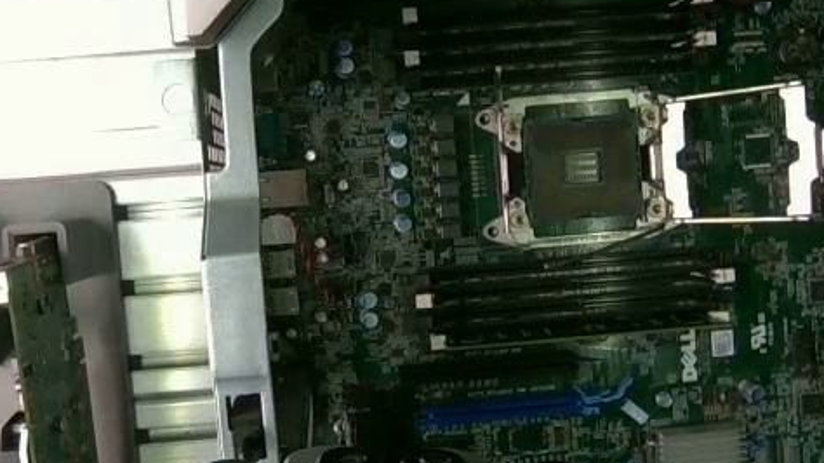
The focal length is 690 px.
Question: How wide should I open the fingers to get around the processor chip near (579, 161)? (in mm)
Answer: approximately 58mm

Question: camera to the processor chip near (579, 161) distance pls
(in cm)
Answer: approximately 34.1cm

